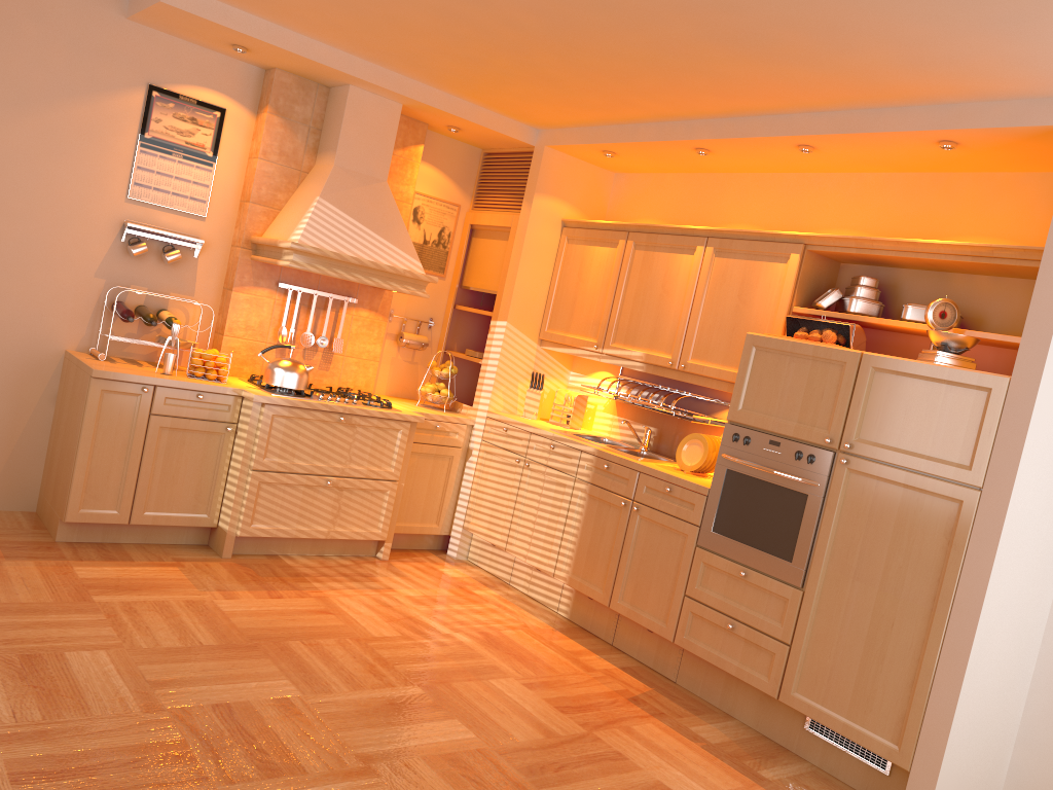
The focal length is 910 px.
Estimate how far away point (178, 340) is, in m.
4.932
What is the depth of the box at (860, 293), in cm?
426.8
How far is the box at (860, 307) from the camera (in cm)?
427.2
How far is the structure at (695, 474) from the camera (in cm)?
467.8
